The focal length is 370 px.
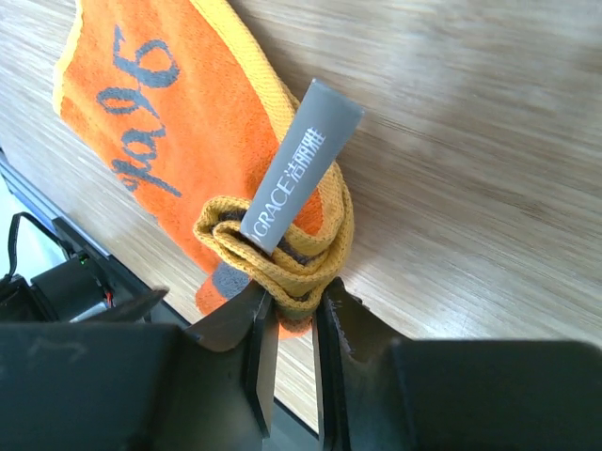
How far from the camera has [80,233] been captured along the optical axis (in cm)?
44.7

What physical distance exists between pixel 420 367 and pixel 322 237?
3.28 inches

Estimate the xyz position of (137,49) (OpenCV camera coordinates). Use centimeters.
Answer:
(-7.7, -8.3, 17.2)

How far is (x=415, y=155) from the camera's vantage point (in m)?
0.119

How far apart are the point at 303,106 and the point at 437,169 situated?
0.052 m

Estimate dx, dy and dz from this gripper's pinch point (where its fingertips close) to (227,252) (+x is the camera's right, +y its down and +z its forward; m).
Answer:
(-0.021, -0.009, -0.032)

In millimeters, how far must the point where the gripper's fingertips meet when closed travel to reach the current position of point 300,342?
91

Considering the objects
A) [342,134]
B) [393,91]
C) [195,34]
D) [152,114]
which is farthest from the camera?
[152,114]

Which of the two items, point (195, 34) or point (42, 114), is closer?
point (195, 34)

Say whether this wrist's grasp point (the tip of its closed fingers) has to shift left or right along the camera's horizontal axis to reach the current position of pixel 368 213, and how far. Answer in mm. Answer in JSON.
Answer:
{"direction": "right", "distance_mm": 28}

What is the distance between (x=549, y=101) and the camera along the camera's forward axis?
89 mm

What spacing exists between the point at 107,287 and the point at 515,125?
440mm

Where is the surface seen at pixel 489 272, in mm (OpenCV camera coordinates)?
(62, 16, 121)

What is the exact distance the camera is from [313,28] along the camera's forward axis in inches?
4.77

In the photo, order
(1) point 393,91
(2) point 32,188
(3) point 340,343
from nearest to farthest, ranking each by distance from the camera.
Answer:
1. (3) point 340,343
2. (1) point 393,91
3. (2) point 32,188

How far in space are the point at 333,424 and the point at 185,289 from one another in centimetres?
25.7

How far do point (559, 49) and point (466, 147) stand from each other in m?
0.031

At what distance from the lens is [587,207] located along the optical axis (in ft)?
0.309

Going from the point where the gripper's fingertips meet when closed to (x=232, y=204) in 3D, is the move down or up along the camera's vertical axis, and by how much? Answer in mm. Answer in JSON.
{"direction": "up", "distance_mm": 25}

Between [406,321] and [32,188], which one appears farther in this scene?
[32,188]

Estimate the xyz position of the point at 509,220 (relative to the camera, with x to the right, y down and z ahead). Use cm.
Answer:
(6.1, -0.1, 10.9)

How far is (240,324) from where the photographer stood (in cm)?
8.0

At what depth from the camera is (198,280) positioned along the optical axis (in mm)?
279

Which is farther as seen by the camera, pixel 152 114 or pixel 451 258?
pixel 152 114

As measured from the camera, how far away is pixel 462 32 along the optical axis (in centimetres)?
9.4

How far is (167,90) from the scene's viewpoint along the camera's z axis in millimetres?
172

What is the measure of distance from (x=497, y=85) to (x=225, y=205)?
8.4 centimetres
